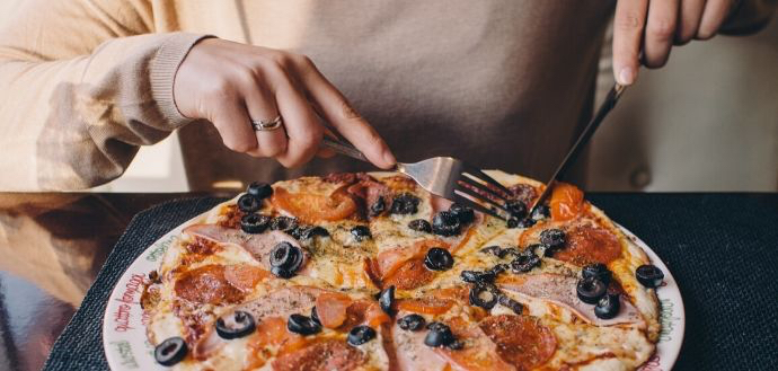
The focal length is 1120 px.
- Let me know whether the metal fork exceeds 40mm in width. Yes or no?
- No.
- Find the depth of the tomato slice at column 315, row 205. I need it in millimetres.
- 710mm.
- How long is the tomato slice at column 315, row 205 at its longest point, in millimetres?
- 54mm.
